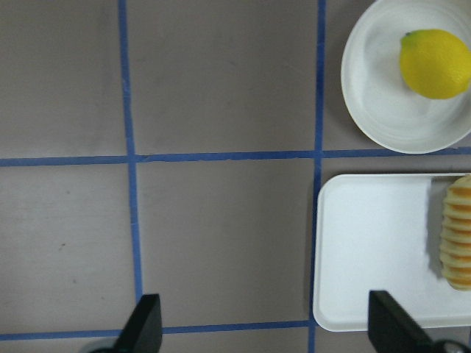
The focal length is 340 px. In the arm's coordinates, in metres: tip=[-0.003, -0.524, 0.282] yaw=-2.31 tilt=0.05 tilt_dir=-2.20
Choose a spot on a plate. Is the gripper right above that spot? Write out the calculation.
Plate: pixel (406, 121)
Where the gripper would land: (236, 197)
Gap right in the image ≈ 0.223 m
Gap up in the image ≈ 0.092 m
Image right, in the arm's axes = (cos(yaw), sin(yaw)) = (cos(-2.31), sin(-2.31)) = (-0.674, -0.739)
Image up, in the arm's axes = (-sin(yaw), cos(yaw)) = (0.739, -0.674)
Move = gap right · image right + gap up · image up = 0.223 · (-0.674, -0.739) + 0.092 · (0.739, -0.674) = (-0.082, -0.227) m
New position = tip + move = (-0.003, -0.524) + (-0.082, -0.227) = (-0.085, -0.751) m
Distance to move = √((-0.082)² + (-0.227)²) = 0.241 m
Lined up (within 0.02 m)? 0.241 ≥ 0.02, so no
